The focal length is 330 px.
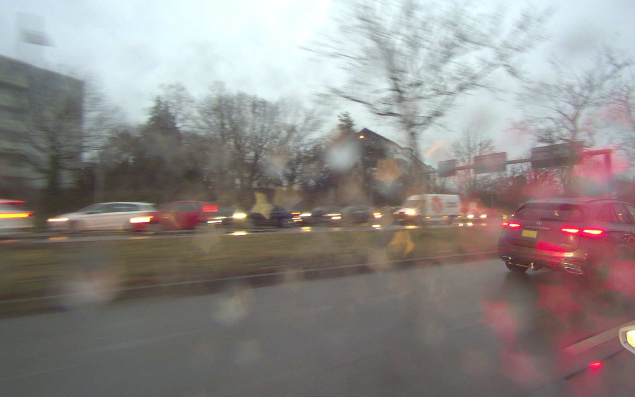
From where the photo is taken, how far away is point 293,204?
37973mm

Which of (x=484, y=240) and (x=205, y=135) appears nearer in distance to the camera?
(x=484, y=240)

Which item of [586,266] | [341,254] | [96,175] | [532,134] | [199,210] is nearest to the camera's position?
[586,266]

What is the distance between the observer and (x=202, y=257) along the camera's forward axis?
7.95 metres

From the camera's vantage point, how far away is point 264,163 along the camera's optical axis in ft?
139

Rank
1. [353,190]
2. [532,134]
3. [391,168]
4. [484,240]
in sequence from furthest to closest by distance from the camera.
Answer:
[353,190], [391,168], [532,134], [484,240]

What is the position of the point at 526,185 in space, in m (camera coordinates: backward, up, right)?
(-5.67, 0.25, 3.60)

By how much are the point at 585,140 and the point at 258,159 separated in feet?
103

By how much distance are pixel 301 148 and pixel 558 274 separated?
34.3 m

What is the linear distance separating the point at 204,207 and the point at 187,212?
0.83 m

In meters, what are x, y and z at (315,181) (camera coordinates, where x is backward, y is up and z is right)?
(-46.44, 2.67, -0.64)

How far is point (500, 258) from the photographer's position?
586 cm

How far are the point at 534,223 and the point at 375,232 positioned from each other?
8.73m

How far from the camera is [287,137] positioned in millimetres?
37837

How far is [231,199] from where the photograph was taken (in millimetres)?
35968

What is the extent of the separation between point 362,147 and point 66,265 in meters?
38.2

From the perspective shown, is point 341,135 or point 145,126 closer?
point 145,126

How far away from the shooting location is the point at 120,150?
32854mm

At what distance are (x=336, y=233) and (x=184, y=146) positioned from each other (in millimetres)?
25780

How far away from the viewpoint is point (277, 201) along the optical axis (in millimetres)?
38616

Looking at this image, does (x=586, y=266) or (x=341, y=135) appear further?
(x=341, y=135)

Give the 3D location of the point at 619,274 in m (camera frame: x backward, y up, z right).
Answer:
(-6.20, -1.35, 5.71)

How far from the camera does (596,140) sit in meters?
20.5
